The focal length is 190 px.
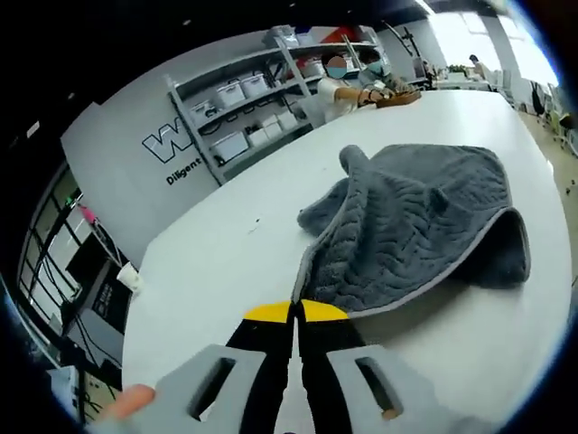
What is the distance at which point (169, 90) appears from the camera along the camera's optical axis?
1.761 metres

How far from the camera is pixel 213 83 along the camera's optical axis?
6.595 ft

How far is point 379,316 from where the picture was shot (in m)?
0.157

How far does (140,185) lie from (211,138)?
1.160m

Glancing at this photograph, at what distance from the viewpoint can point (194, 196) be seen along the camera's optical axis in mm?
2339

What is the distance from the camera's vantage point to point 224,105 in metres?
1.717

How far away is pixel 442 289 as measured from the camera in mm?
140

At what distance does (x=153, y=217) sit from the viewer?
79.89 inches

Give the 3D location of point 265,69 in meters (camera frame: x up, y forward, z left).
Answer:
(2.339, 2.354, 0.423)

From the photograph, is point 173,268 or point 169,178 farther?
point 169,178

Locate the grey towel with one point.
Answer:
[424,217]

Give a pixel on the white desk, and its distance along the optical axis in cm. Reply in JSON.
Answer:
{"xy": [217, 262], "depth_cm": 36.8}

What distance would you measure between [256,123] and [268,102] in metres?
0.424

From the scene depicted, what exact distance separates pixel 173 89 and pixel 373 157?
202.9 centimetres

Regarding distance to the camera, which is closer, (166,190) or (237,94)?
(237,94)

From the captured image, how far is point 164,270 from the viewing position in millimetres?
453

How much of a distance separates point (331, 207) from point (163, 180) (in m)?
2.494

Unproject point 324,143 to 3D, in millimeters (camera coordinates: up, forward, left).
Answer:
(305, 748, -133)

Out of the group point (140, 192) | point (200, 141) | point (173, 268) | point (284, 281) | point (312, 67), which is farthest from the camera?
point (312, 67)
